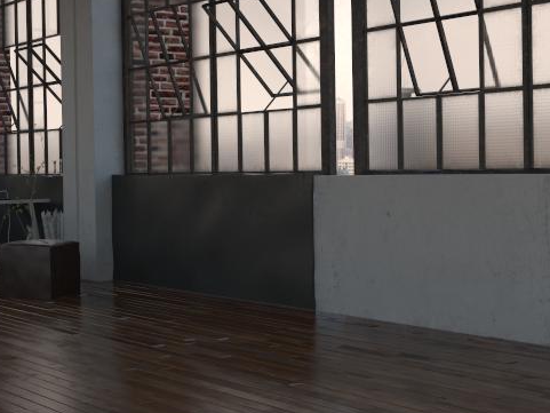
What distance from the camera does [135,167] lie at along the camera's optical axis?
28.2ft

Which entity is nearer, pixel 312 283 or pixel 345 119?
pixel 312 283

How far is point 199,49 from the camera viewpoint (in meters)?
7.84

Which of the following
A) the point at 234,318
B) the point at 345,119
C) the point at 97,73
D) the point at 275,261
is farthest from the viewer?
the point at 345,119

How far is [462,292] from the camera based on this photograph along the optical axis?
228 inches

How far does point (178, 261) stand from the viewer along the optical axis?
787 cm

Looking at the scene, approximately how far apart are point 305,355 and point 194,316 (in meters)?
1.50

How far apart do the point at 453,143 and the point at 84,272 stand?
3933mm

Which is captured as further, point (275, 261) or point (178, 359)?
point (275, 261)

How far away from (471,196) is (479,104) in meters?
0.53

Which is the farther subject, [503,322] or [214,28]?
[214,28]

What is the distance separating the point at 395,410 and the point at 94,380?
4.55ft

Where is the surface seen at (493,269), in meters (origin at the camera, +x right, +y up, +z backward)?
(1.18, -0.34, -5.63)

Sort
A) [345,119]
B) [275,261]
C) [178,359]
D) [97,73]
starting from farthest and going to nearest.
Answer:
[345,119], [97,73], [275,261], [178,359]

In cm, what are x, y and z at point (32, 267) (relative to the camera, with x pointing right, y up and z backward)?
(-180, -45, -742)

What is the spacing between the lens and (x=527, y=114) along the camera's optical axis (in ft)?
18.3

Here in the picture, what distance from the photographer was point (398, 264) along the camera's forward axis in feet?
20.2

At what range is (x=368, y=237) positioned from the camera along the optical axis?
6.33 meters

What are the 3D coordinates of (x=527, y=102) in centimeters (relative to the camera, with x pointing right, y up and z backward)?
(135, 56, -556)

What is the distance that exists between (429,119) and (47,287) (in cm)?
311

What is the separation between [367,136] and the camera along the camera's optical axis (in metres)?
6.51

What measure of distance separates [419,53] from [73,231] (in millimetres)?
3865

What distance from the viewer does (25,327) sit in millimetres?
6064
